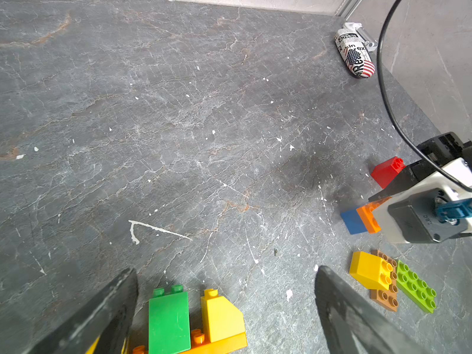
Distance and direction, both horizontal and vertical, from the gripper's aim to the green brick seen at [168, 307]?
1: left: 46 millimetres and up: 78 millimetres 2: left: 46 millimetres and down: 78 millimetres 3: right: 46 millimetres and down: 78 millimetres 4: right: 46 millimetres and up: 78 millimetres
-> 2
How far in front of the tool tip does the blue block seen at [353, 223] sit along the gripper's axis, ignoring sideways offset?
1: 153 millimetres 2: 305 millimetres
-> 1
How much does the wrist need to advance for the fingertips to be even with the green brick seen at [168, 307]?
1: 33 millimetres 2: 52 millimetres
-> 1
Looking at the image, how far left or right of the fingertips is the blue block seen at [353, 223]?
1: left: 180 millimetres 2: right: 180 millimetres
-> 2
